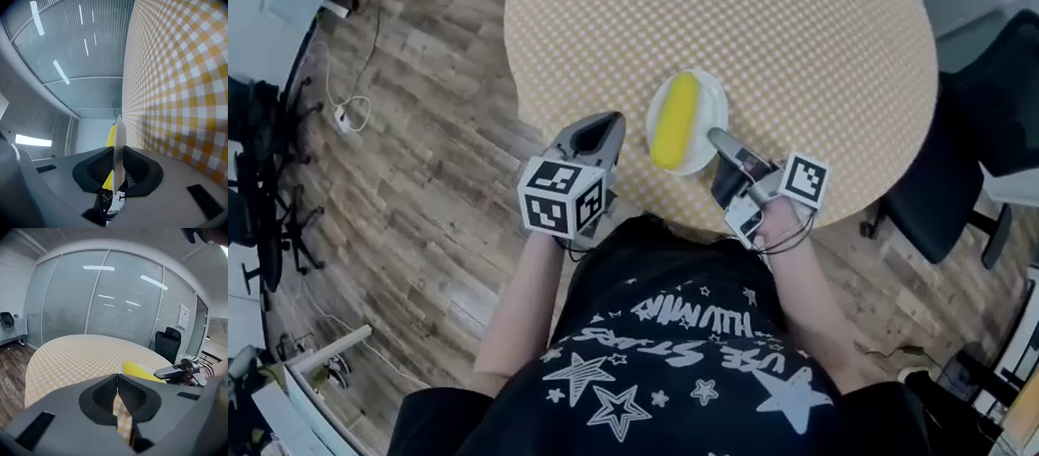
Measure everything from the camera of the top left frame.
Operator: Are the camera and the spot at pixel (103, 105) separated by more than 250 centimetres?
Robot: no
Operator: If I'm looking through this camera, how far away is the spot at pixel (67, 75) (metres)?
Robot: I'd say 0.928 metres.
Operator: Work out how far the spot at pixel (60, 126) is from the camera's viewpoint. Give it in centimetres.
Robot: About 258.8 centimetres from the camera.
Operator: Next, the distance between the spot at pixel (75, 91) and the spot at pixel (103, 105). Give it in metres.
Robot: I get 0.785 metres.
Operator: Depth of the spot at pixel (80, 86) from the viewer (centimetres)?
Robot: That's 118.0 centimetres.
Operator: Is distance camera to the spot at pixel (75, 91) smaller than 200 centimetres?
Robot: yes
